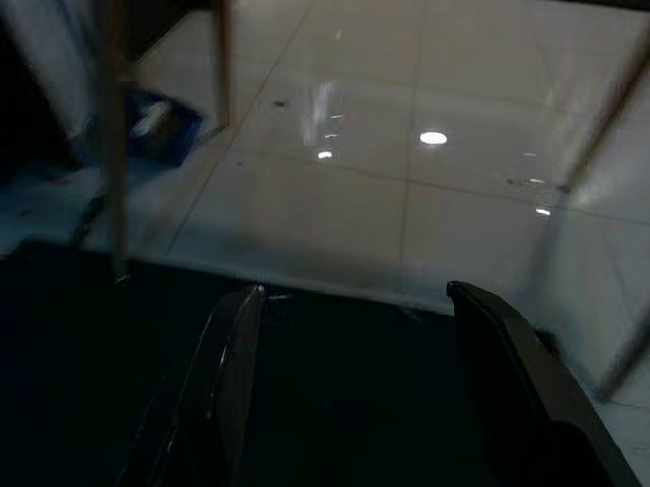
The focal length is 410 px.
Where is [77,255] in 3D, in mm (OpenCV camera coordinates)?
(-599, 43, 1004)

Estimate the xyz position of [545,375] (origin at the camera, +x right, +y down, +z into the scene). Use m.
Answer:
(0.037, 0.024, 0.071)

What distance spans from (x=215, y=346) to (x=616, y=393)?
1000 mm

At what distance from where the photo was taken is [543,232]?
1141 millimetres

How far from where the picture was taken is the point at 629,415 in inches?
33.11

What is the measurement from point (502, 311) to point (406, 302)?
0.91 m

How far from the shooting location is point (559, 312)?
97.8cm

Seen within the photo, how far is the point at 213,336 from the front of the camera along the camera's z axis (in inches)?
3.23

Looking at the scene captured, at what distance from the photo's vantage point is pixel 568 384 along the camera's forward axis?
0.230 ft

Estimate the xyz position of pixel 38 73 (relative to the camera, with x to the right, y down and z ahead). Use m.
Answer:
(-0.689, -0.392, 1.000)

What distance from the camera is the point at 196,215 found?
1.12 meters

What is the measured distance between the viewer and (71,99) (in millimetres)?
1116

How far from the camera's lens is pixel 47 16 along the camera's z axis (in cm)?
99.8

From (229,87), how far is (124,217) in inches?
22.03

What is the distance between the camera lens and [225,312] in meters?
0.09

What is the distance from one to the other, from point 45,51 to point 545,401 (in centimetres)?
127.3
